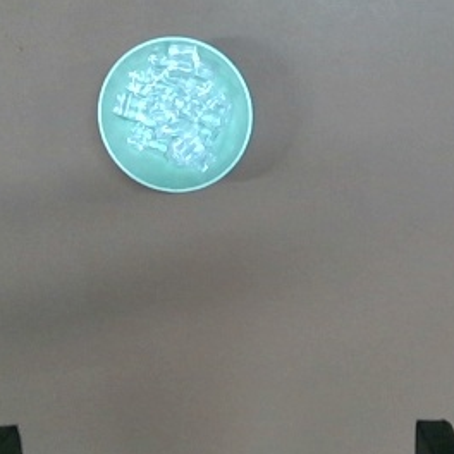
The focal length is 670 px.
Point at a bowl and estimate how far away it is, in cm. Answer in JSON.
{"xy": [119, 136], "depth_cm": 59.9}
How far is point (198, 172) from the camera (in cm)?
60.6
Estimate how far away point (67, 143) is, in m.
0.637
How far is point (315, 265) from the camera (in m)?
0.659
